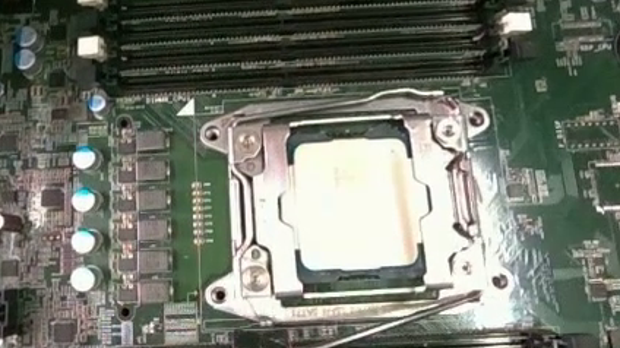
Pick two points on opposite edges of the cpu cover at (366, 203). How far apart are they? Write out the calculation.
True size ~ 8.5 cm
Edge pixels: (230, 217), (479, 192)
Size in the image = sqrt((479 - 230)**2 + (217 - 192)**2) = 250 px
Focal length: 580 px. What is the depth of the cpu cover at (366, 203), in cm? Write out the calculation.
Distance = focal length * true size / size in the image = 580 * 8.5 / 250 = 19.7 cm
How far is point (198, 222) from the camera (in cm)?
20.2
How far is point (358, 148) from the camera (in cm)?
19.8
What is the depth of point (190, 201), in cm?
20.4
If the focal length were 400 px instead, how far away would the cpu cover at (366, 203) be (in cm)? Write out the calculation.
Distance = focal length * true size / size in the image = 400 * 8.5 / 250 = 13.6 cm
